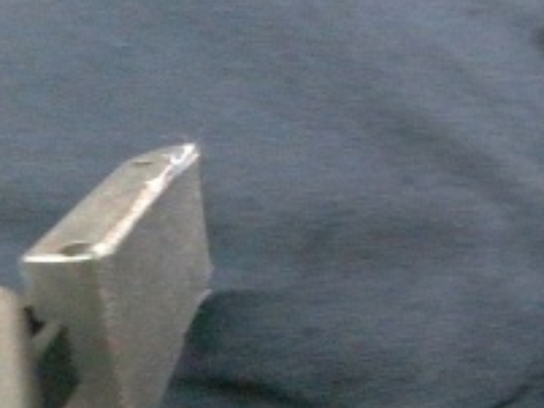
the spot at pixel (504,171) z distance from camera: 5.7 inches
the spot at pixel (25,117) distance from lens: 6.6 inches
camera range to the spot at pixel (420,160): 6.0 inches
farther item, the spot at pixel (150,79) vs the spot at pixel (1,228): the spot at pixel (150,79)
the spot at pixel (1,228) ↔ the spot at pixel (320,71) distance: 3.7 inches
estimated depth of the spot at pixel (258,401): 4.7 inches
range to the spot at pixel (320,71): 6.9 inches
